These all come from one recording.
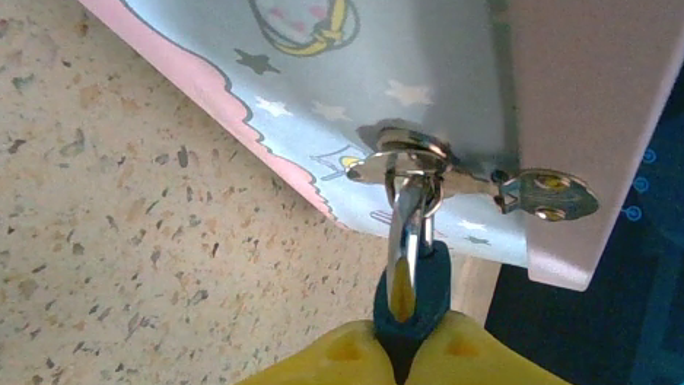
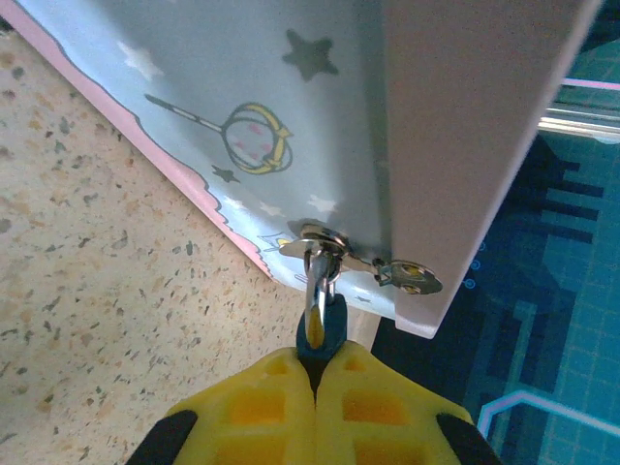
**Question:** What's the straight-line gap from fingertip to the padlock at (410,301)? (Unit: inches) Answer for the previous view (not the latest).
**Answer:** 0.6 inches.

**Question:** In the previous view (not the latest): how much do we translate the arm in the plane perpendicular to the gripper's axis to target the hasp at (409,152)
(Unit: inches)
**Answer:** Right by 0.0 inches, up by 1.3 inches.

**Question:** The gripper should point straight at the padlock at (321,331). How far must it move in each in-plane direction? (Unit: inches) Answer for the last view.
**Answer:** Right by 0.1 inches, up by 0.5 inches.

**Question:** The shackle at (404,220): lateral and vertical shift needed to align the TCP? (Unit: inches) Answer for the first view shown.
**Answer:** Right by 0.0 inches, up by 1.0 inches.

